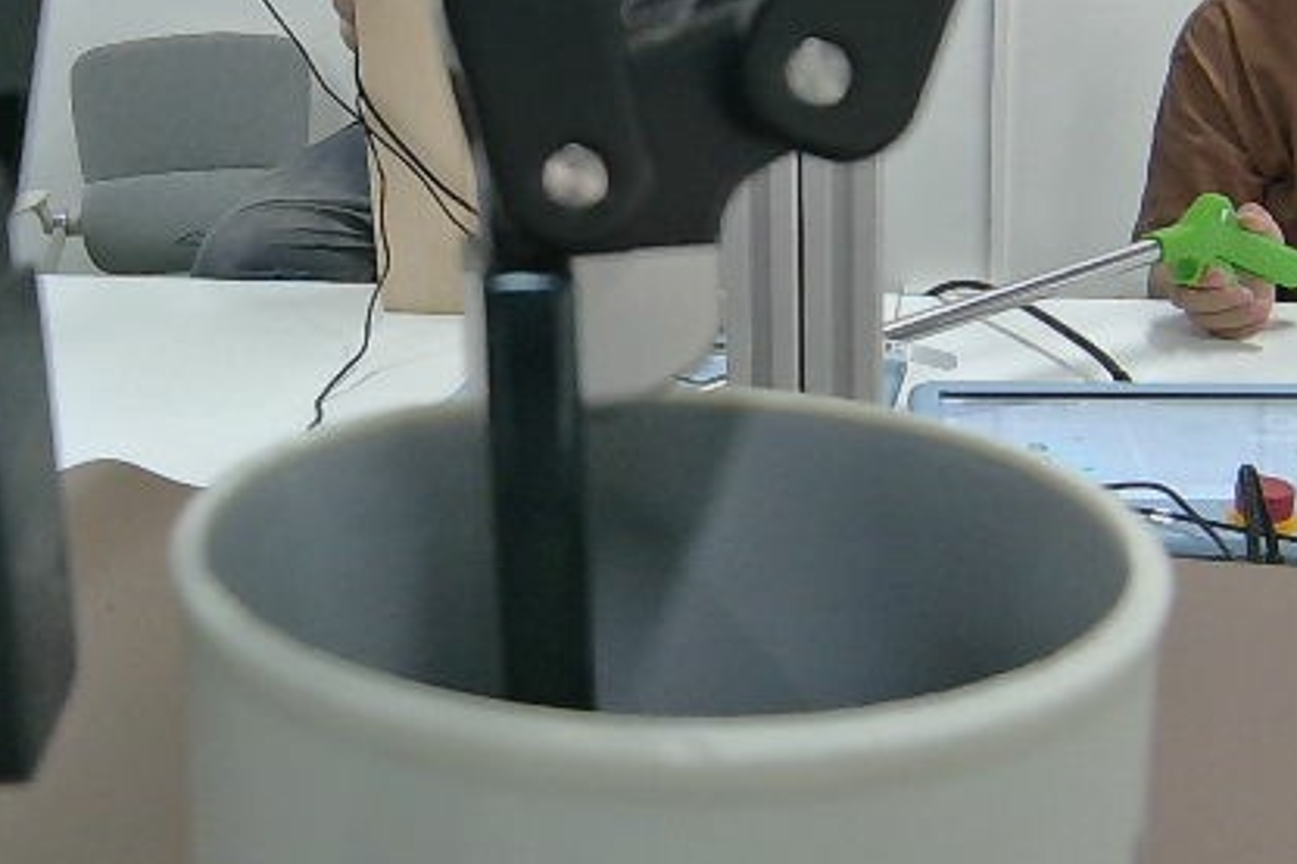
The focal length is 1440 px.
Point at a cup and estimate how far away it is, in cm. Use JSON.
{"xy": [865, 743], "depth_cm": 8.8}
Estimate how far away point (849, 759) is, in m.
0.088
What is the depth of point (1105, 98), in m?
2.357
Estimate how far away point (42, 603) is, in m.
0.124
